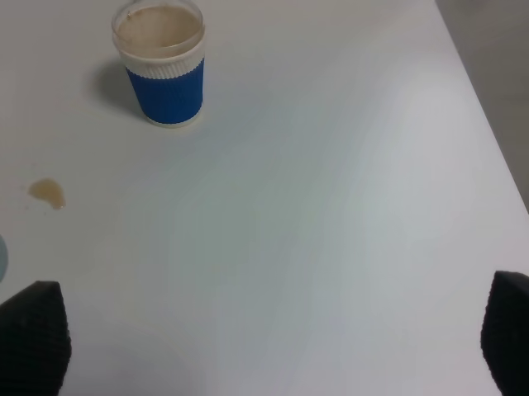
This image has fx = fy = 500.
- shift to point the fingers at the blue-sleeved cup at pixel 159,33: 9.4 cm to the left, then 4.2 cm up
- TCP to the small brown spill at pixel 46,190 along tool axis: 28.6 cm
- forward reach from the fingertips to the blue-sleeved cup at pixel 159,33: 36.2 cm
- left/right shift for the small brown spill at pixel 46,190: 18.1 cm to the left
